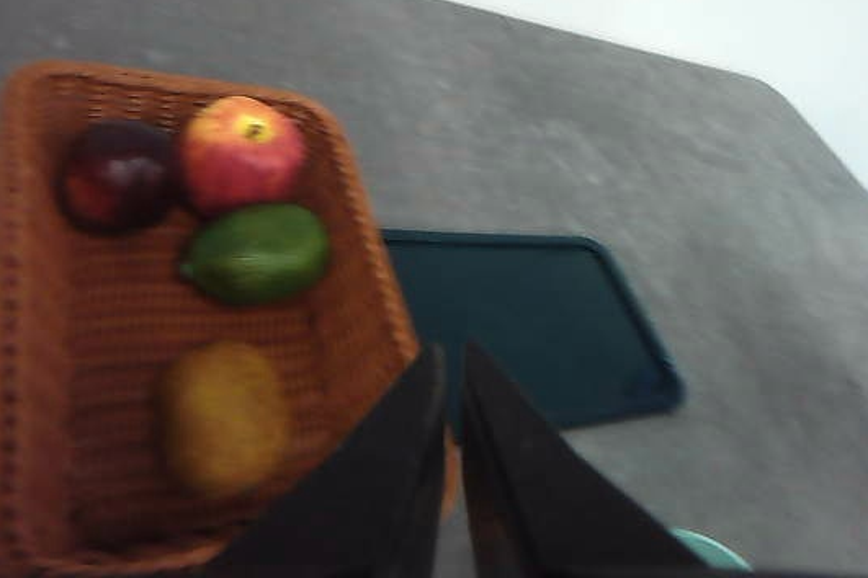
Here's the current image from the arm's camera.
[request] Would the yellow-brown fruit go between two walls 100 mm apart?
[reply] yes
